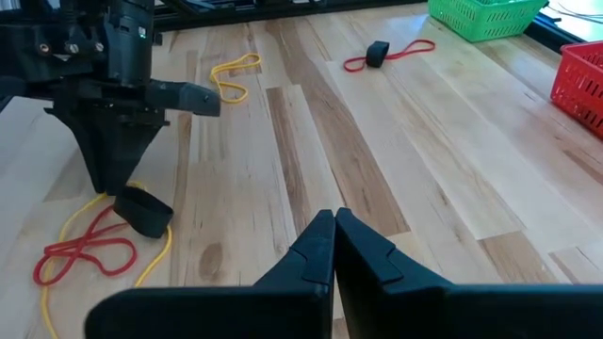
(1) Distance from the point at (x=532, y=48) to the point at (x=146, y=55) (m)? No need to be exact.
Solution: 0.49m
(2) What's the distance to the point at (x=325, y=77) from the camera position (m)? No need to be exact.
Solution: 0.39m
(3) What depth does the camera see the point at (x=521, y=101) at (m)? No need to be exact.
Solution: 0.35m
(4) Depth estimate for the point at (x=432, y=250), please. Answer in m. No need to be exact.
Solution: 0.22m
